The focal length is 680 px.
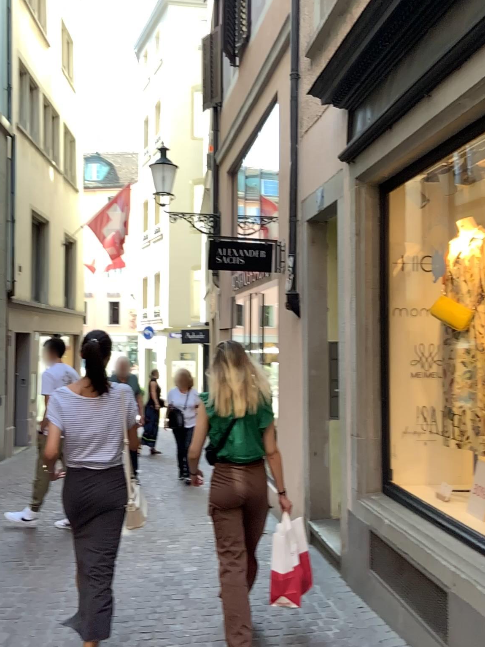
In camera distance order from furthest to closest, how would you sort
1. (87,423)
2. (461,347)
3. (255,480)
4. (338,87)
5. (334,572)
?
(334,572) > (338,87) > (461,347) > (255,480) > (87,423)

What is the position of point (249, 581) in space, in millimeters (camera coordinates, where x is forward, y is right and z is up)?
(3761, 38, -1442)

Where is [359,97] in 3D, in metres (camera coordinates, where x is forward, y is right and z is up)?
(4.08, 0.71, 1.37)

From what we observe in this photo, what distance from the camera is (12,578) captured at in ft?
15.5

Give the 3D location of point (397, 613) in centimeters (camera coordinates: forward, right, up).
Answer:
(357, 83, -155)

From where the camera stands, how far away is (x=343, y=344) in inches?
177

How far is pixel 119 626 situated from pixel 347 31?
3.55 m

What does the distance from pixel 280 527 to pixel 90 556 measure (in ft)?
3.43

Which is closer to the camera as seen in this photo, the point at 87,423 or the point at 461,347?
the point at 87,423

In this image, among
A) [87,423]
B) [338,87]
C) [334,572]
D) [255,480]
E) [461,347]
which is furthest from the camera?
[334,572]

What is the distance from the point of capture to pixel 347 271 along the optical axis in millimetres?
4466

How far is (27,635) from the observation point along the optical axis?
3.76 metres

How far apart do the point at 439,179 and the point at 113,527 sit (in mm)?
2839

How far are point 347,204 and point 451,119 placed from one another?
1373 millimetres

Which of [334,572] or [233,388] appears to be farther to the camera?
[334,572]

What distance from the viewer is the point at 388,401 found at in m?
4.55

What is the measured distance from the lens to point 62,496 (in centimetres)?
344

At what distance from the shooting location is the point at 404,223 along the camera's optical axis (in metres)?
4.45

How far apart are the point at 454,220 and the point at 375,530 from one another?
1.92m

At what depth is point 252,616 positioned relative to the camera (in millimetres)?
3989

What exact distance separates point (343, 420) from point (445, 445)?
27.7 inches

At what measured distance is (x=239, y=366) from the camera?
3566 millimetres
